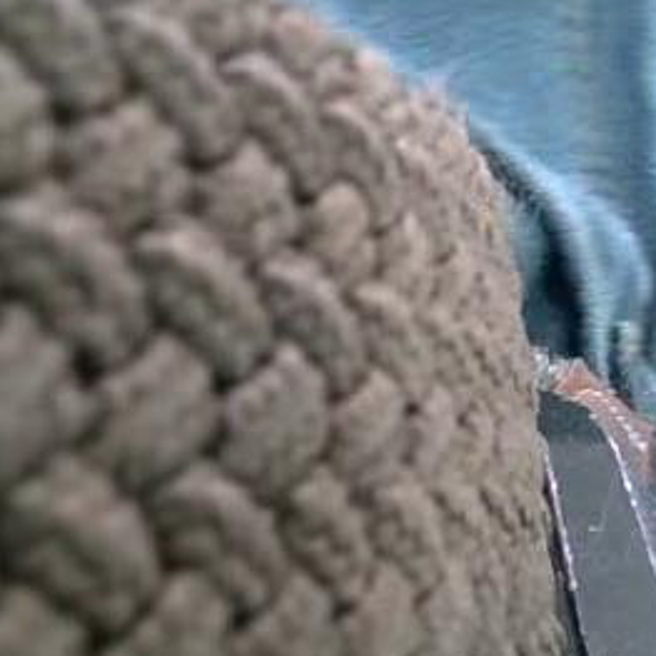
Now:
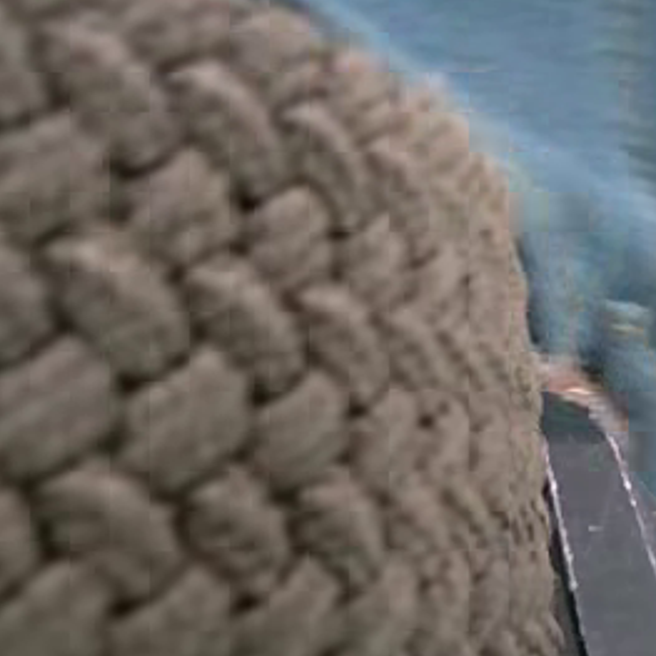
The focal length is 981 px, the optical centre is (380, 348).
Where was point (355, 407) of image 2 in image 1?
moved
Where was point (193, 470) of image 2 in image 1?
moved
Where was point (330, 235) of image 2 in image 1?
moved
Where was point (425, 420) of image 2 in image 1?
moved
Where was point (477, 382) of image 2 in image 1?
moved
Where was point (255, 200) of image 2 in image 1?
moved
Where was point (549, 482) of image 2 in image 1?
on the gripper
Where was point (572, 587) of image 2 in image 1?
on the gripper
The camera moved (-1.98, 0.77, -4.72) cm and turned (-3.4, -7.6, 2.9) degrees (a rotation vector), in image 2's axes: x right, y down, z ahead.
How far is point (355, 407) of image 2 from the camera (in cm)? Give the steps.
In image 1: it moved, so can't triangulate
Depth: about 5.5 cm
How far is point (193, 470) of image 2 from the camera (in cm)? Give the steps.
In image 1: it moved, so can't triangulate
Depth: about 5.0 cm
